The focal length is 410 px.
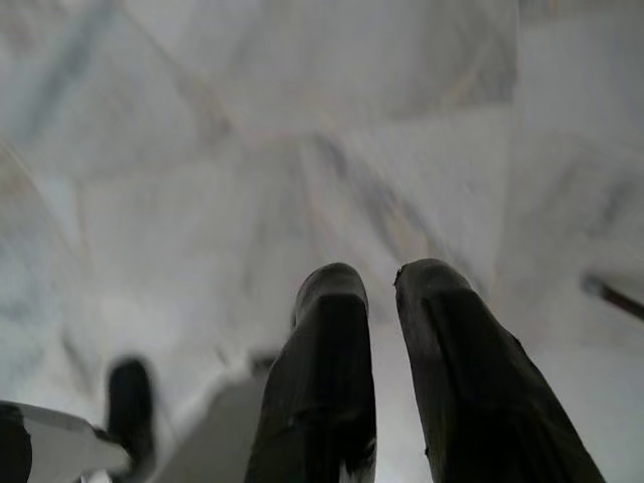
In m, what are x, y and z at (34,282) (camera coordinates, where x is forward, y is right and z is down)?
(0.666, -0.478, 0.073)

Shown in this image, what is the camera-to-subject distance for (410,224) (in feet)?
2.09

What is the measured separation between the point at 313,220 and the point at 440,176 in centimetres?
21.4

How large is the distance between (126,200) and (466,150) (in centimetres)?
56.1

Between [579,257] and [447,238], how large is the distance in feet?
0.66

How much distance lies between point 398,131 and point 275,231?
0.26 meters

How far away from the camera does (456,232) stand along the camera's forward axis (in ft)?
2.08

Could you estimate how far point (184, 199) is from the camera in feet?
2.17

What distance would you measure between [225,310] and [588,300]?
56.4 cm

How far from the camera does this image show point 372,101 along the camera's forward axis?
2.144ft

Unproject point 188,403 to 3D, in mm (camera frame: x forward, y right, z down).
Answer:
(647, -215, 266)

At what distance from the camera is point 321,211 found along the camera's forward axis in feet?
2.12

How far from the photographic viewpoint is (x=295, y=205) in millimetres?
649

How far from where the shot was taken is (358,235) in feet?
2.10

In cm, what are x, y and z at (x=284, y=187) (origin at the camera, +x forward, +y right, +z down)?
(65.2, -6.1, -8.2)

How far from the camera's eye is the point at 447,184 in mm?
638

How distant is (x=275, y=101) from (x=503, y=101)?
37.0 cm

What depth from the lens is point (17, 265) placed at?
2.194ft
